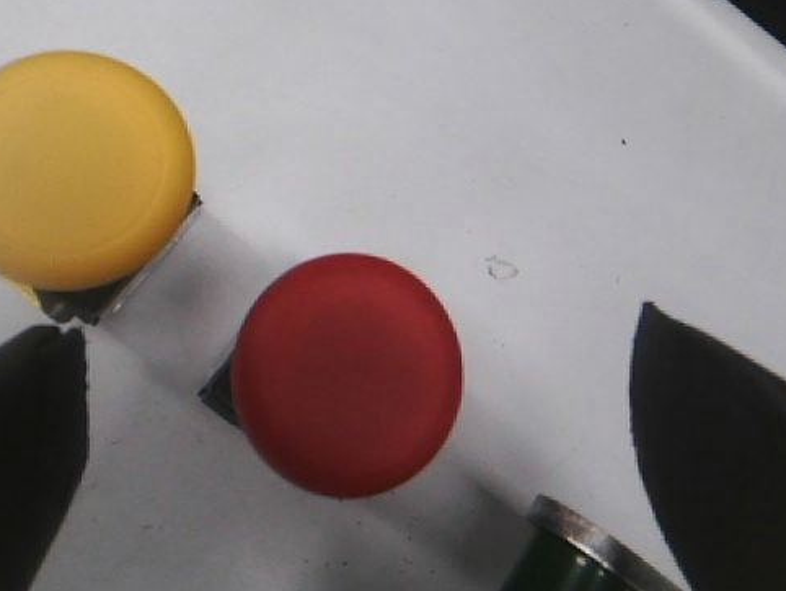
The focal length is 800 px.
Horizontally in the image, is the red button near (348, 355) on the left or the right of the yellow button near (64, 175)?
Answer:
Right
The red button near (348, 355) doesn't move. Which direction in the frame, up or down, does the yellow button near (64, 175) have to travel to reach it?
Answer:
Down
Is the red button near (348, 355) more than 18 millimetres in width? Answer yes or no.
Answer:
Yes
